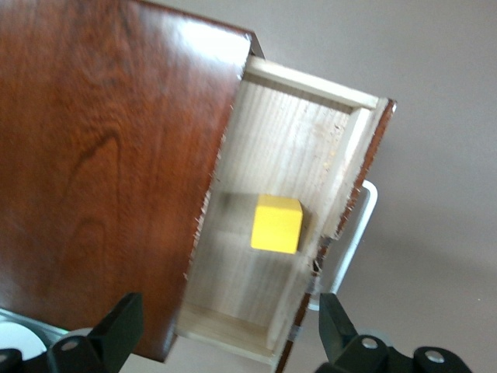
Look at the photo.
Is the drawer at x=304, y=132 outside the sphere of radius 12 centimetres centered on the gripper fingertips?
Yes
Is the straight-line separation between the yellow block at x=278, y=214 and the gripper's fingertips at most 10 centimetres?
No
